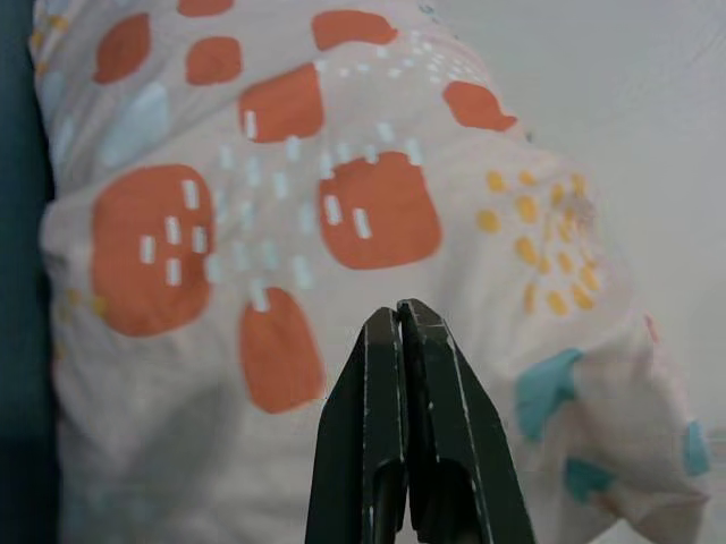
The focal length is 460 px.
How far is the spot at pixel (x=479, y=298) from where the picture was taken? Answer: 23.1 centimeters
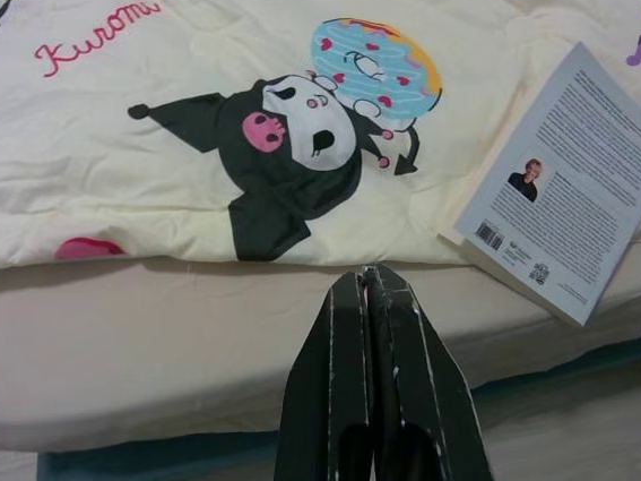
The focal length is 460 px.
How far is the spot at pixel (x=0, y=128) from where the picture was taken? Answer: 40.9 centimeters
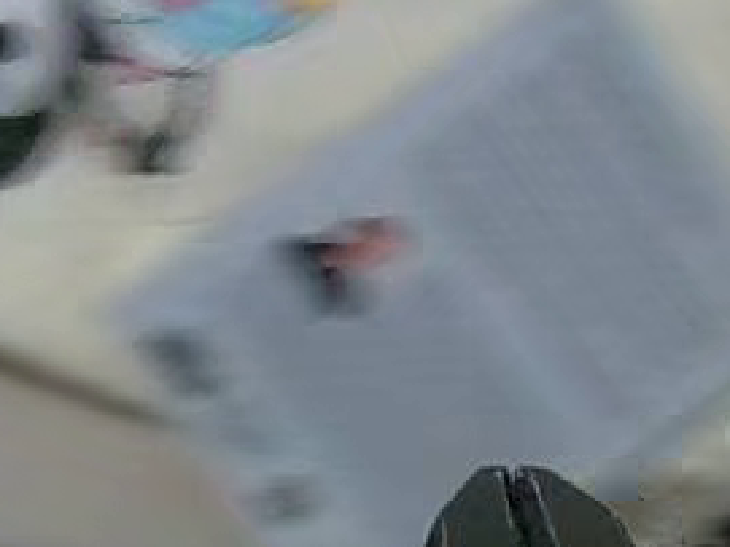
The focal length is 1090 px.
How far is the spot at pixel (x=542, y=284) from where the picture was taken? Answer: 37.1 centimeters
